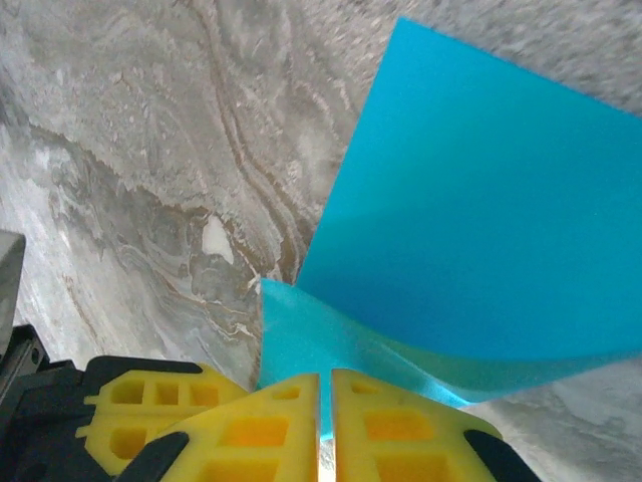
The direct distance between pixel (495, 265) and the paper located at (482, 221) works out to 1.0 cm.
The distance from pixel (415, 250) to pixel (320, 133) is 4.4 cm.
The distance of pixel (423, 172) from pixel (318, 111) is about 3.8 cm.
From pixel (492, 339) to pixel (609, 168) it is 4.2 cm.
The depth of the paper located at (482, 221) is 8.5 cm.
